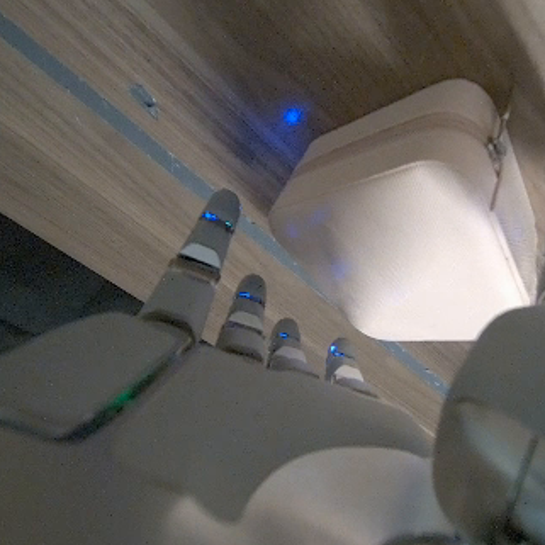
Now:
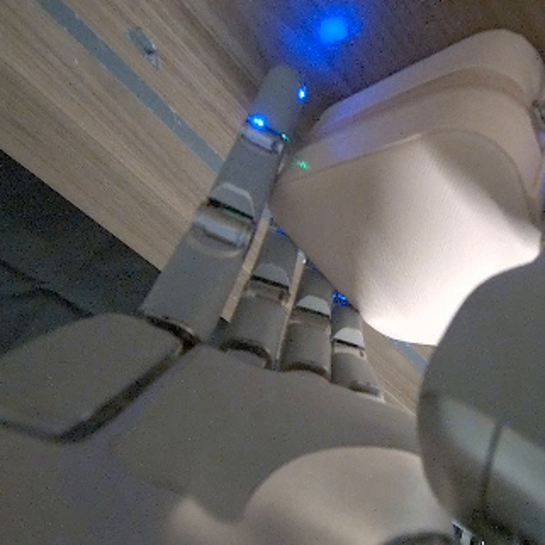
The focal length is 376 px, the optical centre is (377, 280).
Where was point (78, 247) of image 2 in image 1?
[73, 295]
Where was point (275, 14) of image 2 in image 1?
[265, 65]
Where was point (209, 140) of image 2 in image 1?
[207, 178]
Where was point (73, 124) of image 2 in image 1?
[72, 177]
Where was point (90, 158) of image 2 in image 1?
[88, 207]
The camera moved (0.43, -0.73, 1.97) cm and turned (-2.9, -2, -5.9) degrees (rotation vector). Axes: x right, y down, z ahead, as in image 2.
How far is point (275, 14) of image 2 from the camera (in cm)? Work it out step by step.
In image 1: (265, 65)
Lens distortion: small, but non-square pixels can throw off triangulation
Estimated depth ≈ 13.6 cm
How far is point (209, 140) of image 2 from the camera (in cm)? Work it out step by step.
In image 1: (207, 178)
Lens distortion: small, but non-square pixels can throw off triangulation
Estimated depth ≈ 20.8 cm
